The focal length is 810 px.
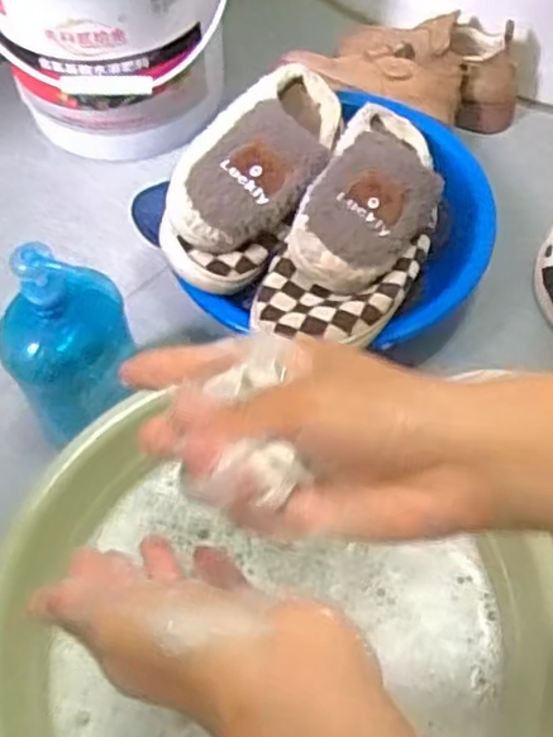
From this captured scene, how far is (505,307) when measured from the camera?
897 mm

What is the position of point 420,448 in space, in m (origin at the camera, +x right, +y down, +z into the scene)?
(0.051, 0.028, 0.283)

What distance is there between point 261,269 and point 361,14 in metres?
0.587

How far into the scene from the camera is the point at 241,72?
115.0 centimetres

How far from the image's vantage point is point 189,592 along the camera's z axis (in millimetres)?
275

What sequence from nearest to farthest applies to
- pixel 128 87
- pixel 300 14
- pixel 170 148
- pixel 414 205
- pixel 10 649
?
pixel 10 649 < pixel 414 205 < pixel 128 87 < pixel 170 148 < pixel 300 14

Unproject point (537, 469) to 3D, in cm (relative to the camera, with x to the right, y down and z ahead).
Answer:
(9.0, 3.5, 27.6)

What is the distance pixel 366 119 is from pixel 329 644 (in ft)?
2.163

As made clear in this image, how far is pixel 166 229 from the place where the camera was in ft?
2.483

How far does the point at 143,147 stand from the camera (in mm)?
996

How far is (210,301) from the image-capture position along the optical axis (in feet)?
2.539

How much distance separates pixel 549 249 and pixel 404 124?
210 mm

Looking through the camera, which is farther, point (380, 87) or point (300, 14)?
point (300, 14)

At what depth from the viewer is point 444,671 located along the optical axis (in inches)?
24.11

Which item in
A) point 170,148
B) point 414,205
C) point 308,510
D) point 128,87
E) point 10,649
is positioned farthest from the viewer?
point 170,148

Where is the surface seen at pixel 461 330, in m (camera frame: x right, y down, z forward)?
(0.203, -0.042, 0.875)

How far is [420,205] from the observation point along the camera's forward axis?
740 mm

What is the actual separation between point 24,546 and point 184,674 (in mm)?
366

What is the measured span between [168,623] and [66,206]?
782 mm

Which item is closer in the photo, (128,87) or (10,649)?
(10,649)

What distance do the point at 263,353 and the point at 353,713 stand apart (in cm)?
14.2

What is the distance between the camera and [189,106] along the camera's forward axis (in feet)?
3.047

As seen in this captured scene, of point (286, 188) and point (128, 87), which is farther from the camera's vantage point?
point (128, 87)
